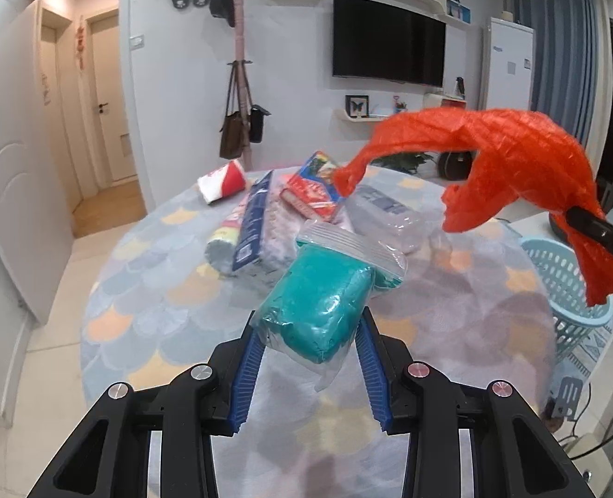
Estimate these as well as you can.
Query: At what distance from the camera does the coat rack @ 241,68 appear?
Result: Approximately 51.4 inches.
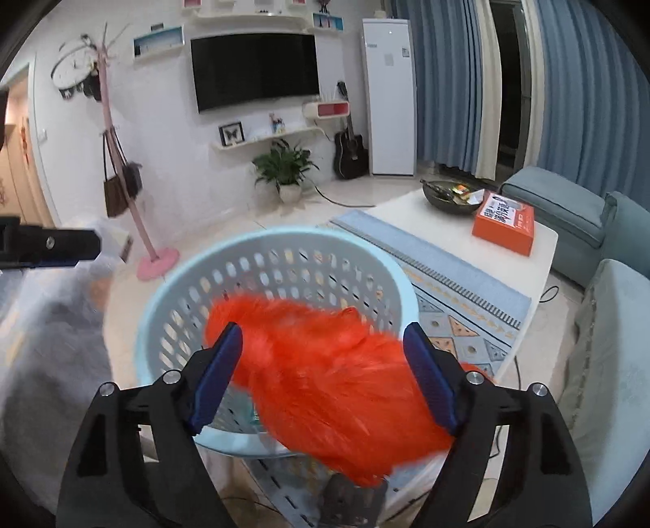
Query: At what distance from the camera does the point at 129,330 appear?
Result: Approximately 40.1 inches.
